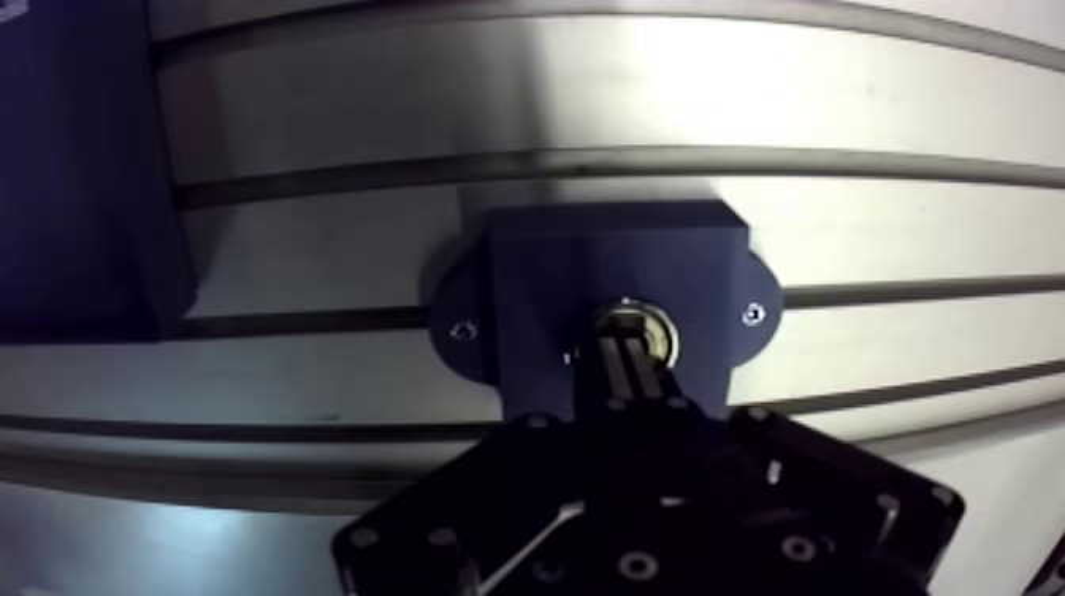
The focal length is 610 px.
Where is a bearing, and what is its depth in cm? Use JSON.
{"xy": [656, 330], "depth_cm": 17.3}
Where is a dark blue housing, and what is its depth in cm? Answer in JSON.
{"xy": [547, 278], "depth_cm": 17.1}
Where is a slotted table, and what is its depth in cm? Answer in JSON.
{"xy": [888, 141], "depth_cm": 17.3}
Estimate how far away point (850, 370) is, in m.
0.21
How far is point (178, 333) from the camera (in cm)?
21.0
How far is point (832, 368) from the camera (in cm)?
21.5
